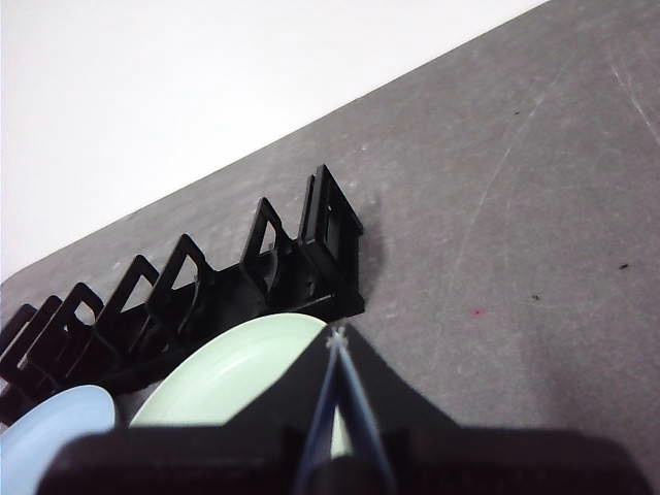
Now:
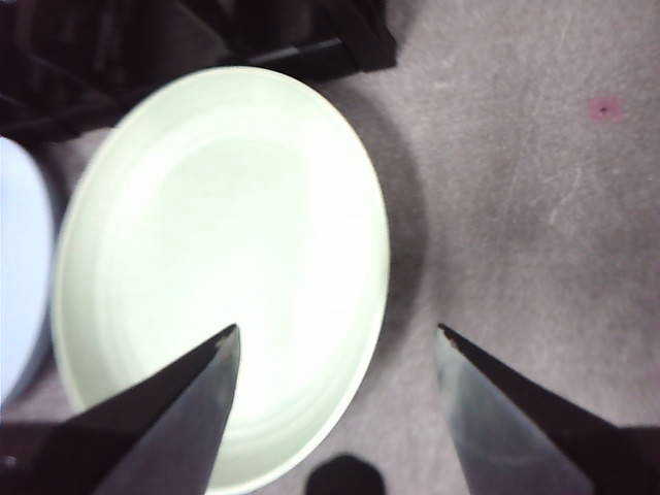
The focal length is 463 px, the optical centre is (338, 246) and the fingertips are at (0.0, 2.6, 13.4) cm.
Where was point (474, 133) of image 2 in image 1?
[410, 335]
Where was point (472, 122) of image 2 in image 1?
[408, 330]
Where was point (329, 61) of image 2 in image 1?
[324, 308]
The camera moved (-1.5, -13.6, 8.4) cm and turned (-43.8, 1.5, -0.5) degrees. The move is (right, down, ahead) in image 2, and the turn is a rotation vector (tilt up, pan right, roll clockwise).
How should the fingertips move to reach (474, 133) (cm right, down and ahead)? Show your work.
Match in image 1: (410, 335)
Lens distortion: small
Without the rotation = (410, 335) rotated by (43.8, -1.5, 0.5) degrees = (409, -53)
Shift in y = -53 − 133 = -186 px
Pixels from centre = -53 − 246 = -299 px
Depth = (focal length × move down − pixels from centre × move ahead) / shift = (463 × (-13.6) − (-299) × 8.4) / (-186) = (-6296.8 − (-2511.6)) / (-186) = -3785.2 / (-186) = 20.4 cm
Right of the camera = (x − centre x) × depth / focal length = (474 − 338) × 20.4 / 463 = 6.0 cm
Down from the camera = (y − centre y) × depth / focal length = (133 − 246) × 20.4 / 463 = -5.0 cm
Offset = (right, down, depth) − fingertips = (6.0, -5.0, 20.4) − (0.0, 2.6, 13.4) = (6.0, -7.6, 7.0) cm
Between the fingers? no
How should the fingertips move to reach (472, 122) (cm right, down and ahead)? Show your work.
Match in image 1: (408, 330)
Lens distortion: small
Without the rotation = (408, 330) rotated by (43.8, -1.5, 0.5) degrees = (407, -59)
Shift in y = -59 − 122 = -181 px
Pixels from centre = -59 − 246 = -305 px
Depth = (focal length × move down − pixels from centre × move ahead) / shift = (463 × (-13.6) − (-305) × 8.4) / (-181) = (-6296.8 − (-2562)) / (-181) = -3734.8 / (-181) = 20.6 cm
Right of the camera = (x − centre x) × depth / focal length = (472 − 338) × 20.6 / 463 = 6.0 cm
Down from the camera = (y − centre y) × depth / focal length = (122 − 246) × 20.6 / 463 = -5.5 cm
Offset = (right, down, depth) − fingertips = (6.0, -5.5, 20.6) − (0.0, 2.6, 13.4) = (6.0, -8.1, 7.2) cm
Between the fingers? no
